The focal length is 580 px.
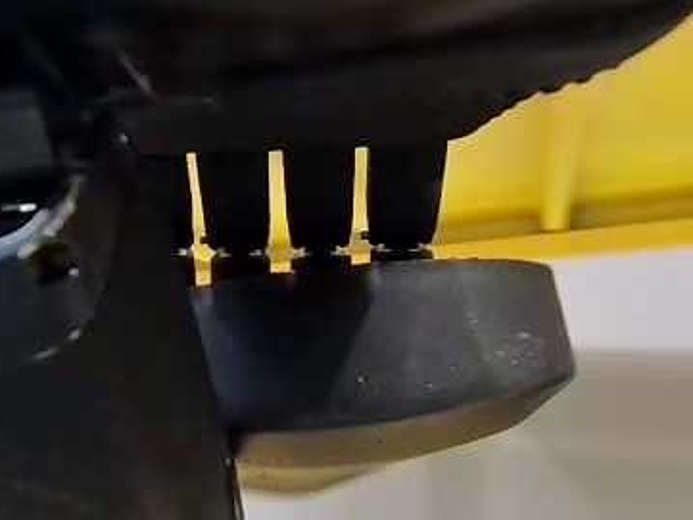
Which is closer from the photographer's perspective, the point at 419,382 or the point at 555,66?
the point at 555,66

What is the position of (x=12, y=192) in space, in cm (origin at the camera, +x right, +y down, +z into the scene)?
(-3.5, -0.7, 5.6)

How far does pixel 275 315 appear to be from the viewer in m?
0.092

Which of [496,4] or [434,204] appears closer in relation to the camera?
[496,4]

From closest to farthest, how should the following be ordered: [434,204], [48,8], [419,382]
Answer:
[48,8] < [419,382] < [434,204]

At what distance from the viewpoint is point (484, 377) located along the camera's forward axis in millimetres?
94

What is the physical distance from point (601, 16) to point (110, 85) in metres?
0.046

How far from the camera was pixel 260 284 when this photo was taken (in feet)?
0.314

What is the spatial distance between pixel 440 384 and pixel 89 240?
57 mm

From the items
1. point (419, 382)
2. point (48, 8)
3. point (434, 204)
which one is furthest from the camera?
point (434, 204)

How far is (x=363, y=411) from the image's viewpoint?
85 millimetres

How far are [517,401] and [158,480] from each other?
0.191ft

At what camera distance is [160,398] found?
62 mm

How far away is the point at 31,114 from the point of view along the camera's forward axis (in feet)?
0.177

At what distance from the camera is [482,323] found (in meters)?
0.100

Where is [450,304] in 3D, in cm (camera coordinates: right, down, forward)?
(1.7, 0.7, 9.9)

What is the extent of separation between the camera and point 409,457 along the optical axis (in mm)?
91

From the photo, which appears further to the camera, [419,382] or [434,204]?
[434,204]

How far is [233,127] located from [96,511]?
4.8cm

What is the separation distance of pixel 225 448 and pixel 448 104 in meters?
0.051

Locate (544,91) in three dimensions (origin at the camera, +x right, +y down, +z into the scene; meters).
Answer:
(0.020, -0.017, 0.064)

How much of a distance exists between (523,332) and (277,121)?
0.058 m

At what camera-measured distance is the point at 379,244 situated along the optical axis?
0.140 metres
